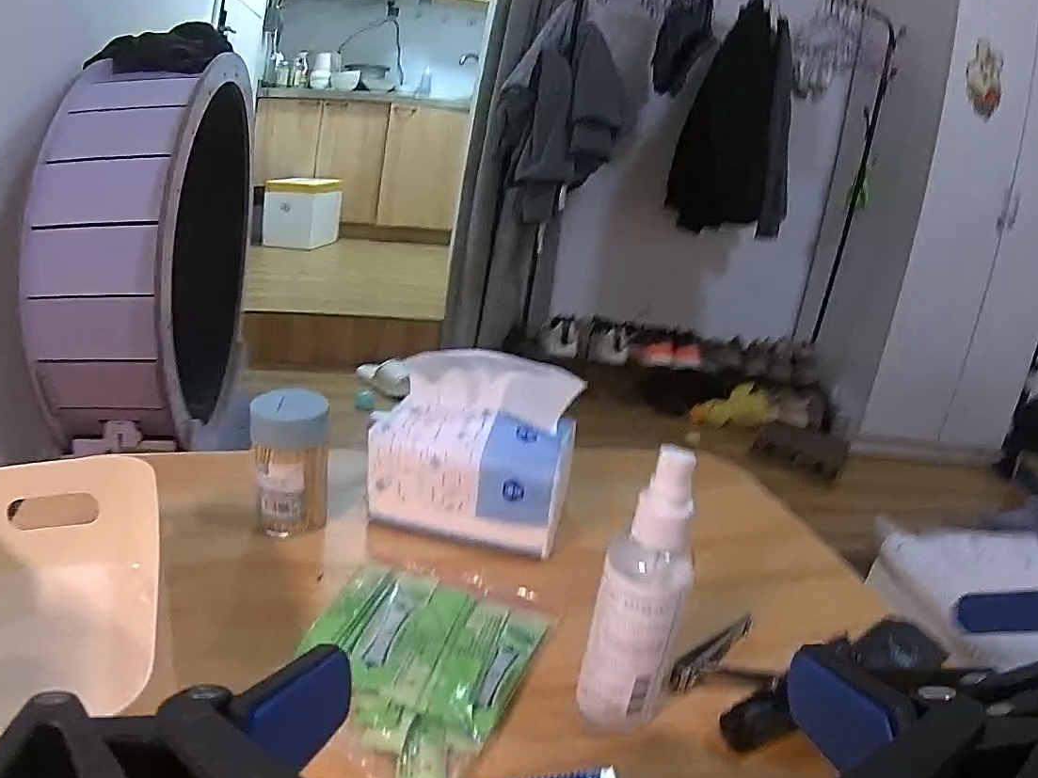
Disregarding distance from the camera, which is smaller: the pale blue lid or the blue-and-white tissue pack?
the pale blue lid

To reach the pale blue lid, which way would the blue-and-white tissue pack need to slide across the image, right or left?
left

Is the pale blue lid to the right of the white spray bottle or to the left of it, in the image?
left

